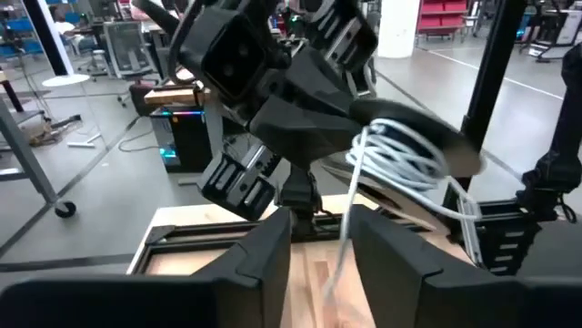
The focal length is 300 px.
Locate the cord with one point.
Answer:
[341, 255]

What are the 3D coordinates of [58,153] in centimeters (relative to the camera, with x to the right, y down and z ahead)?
(-245.2, -13.5, 305.1)

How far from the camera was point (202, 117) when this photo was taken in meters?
2.302

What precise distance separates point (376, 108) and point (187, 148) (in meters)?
2.518

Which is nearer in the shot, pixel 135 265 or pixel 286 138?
pixel 286 138

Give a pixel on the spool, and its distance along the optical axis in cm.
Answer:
(410, 145), 12.9 cm

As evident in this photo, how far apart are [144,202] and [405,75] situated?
4076 mm

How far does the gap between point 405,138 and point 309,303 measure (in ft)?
1.716

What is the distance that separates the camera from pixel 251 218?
22.8cm

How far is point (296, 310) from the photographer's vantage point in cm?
56.2

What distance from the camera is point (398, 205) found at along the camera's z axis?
0.140 metres

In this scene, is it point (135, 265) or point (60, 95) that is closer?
point (135, 265)

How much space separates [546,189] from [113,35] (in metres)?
5.145

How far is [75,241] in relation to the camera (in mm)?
1884

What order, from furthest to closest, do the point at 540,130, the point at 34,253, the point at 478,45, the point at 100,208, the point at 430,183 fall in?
the point at 478,45, the point at 540,130, the point at 100,208, the point at 34,253, the point at 430,183

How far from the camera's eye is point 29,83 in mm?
3990

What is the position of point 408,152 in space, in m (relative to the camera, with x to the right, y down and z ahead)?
(0.050, -0.006, 0.127)

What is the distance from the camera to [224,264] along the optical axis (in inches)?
2.49

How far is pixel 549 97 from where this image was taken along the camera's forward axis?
143.77 inches
